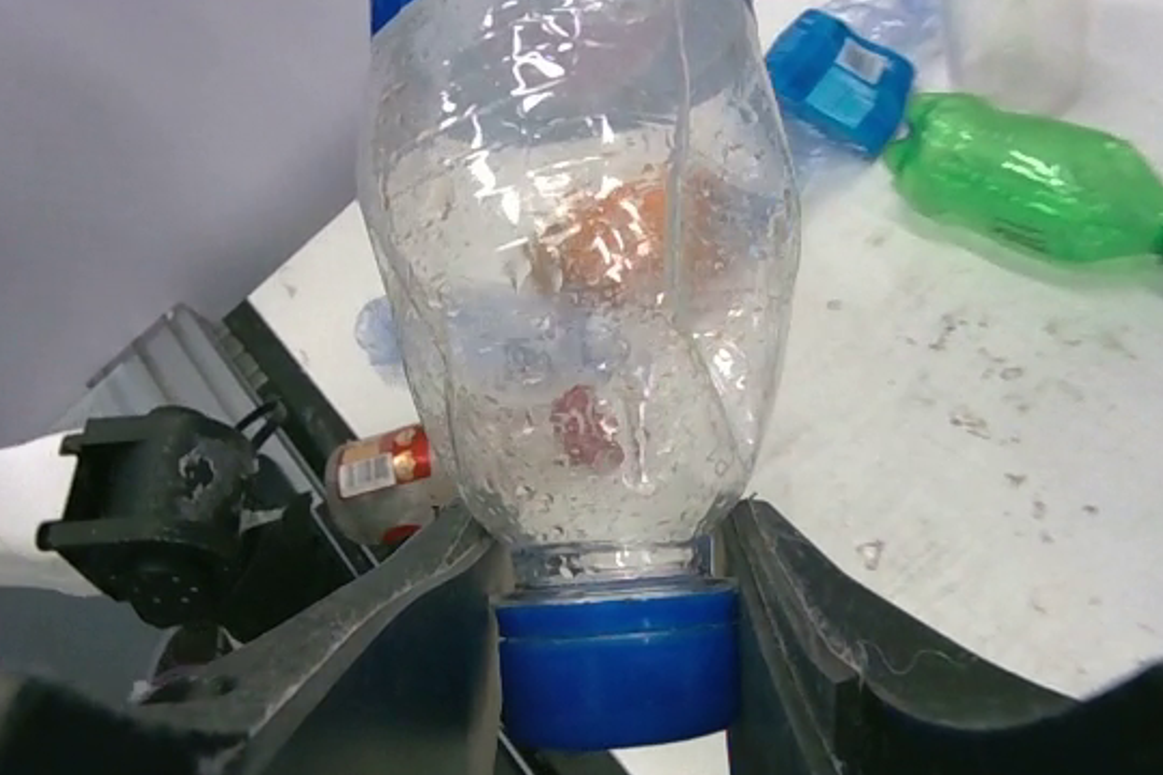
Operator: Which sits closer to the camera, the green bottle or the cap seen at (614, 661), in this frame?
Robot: the cap
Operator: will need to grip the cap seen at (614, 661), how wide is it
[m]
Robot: 0.017 meters
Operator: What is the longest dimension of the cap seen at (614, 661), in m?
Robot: 0.028 meters
